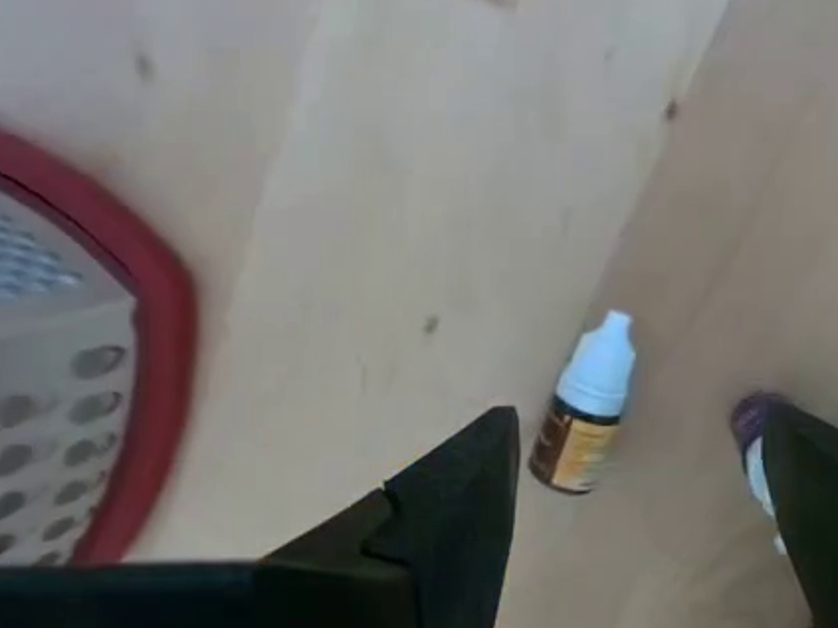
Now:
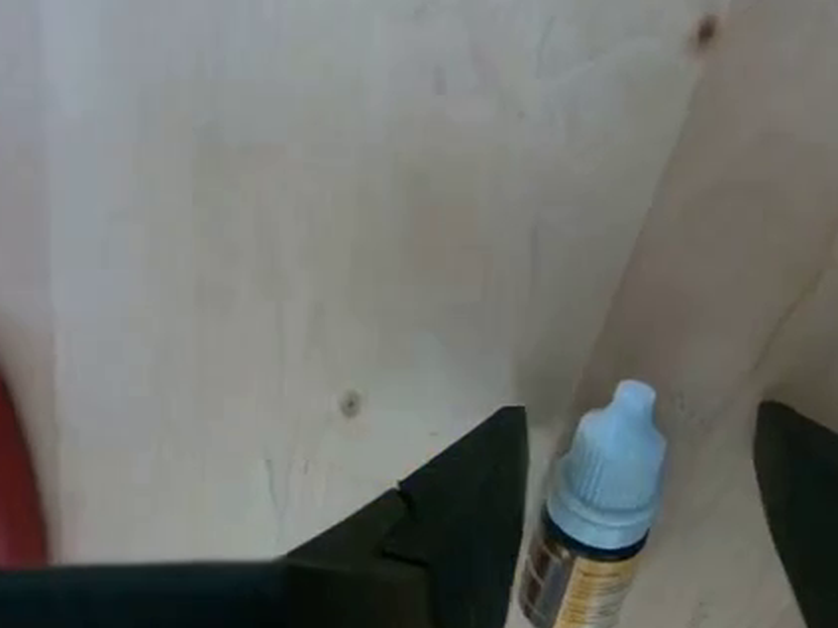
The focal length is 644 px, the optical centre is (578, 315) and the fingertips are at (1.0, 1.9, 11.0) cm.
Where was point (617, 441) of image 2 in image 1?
[604, 351]
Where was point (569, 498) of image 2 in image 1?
[573, 382]
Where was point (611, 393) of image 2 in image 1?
[602, 320]
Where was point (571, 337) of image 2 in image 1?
[579, 284]
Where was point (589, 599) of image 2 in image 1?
[582, 455]
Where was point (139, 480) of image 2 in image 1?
[272, 372]
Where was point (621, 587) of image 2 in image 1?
[605, 447]
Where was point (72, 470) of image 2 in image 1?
[226, 361]
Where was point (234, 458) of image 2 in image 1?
[344, 359]
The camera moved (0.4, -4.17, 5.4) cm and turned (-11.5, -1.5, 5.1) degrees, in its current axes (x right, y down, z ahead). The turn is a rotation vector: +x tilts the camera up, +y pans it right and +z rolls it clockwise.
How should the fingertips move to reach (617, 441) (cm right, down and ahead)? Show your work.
In image 1: (604, 351)
Lens distortion: small
Without the rotation = (604, 351) rotated by (11.5, 1.5, -5.1) degrees = (619, 218)
Shift in y = 218 − 441 = -223 px
Pixels from centre = 218 − 315 = -97 px
Depth = (focal length × move down − pixels from centre × move ahead) ÷ shift = (644 × (-4.17) − (-97) × 5.4) ÷ (-223) = (-2685.48 − (-523.8)) ÷ (-223) = -2161.68 ÷ (-223) = 9.7 cm
Right of the camera = (x − centre x) × depth ÷ focal length = (617 − 578) × 9.7 ÷ 644 = 0.6 cm
Down from the camera = (y − centre y) × depth ÷ focal length = (441 − 315) × 9.7 ÷ 644 = 1.9 cm
Offset = (right, down, depth) − fingertips = (0.6, 1.9, 9.7) − (1.0, 1.9, 11.0) = (-0.4, 0.0, -1.3) cm
Between the fingers? yes
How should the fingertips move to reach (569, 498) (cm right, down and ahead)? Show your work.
In image 1: (573, 382)
Lens distortion: small
Without the rotation = (573, 382) rotated by (11.5, 1.5, -5.1) degrees = (590, 252)
Shift in y = 252 − 498 = -246 px
Pixels from centre = 252 − 315 = -63 px
Depth = (focal length × move down − pixels from centre × move ahead) ÷ shift = (644 × (-4.17) − (-63) × 5.4) ÷ (-246) = (-2685.48 − (-340.2)) ÷ (-246) = -2345.28 ÷ (-246) = 9.5 cm
Right of the camera = (x − centre x) × depth ÷ focal length = (569 − 578) × 9.5 ÷ 644 = -0.1 cm
Down from the camera = (y − centre y) × depth ÷ focal length = (498 − 315) × 9.5 ÷ 644 = 2.7 cm
Offset = (right, down, depth) − fingertips = (-0.1, 2.7, 9.5) − (1.0, 1.9, 11.0) = (-1.1, 0.8, -1.5) cm
Between the fingers? yes
